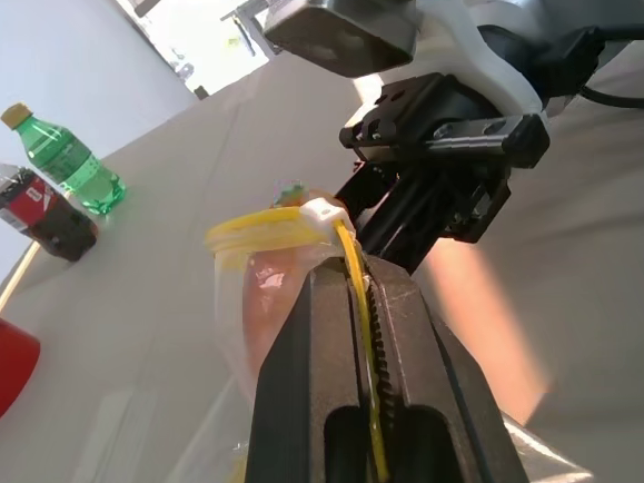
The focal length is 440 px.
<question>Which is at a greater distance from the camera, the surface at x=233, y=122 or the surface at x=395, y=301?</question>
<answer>the surface at x=233, y=122</answer>
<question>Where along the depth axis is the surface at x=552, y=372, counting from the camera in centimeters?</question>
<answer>17.6 cm</answer>
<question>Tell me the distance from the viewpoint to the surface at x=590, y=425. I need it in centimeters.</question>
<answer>15.9 cm</answer>
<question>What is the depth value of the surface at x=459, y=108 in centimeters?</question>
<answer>16.6 cm</answer>
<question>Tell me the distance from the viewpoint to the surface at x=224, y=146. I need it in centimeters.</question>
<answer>53.7 cm</answer>
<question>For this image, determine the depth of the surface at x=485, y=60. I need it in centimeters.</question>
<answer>16.0 cm</answer>
